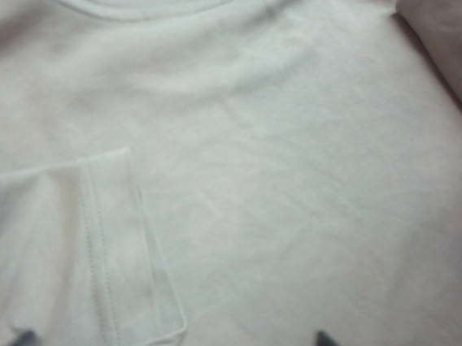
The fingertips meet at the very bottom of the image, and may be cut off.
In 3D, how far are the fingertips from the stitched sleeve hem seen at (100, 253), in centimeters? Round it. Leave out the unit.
8
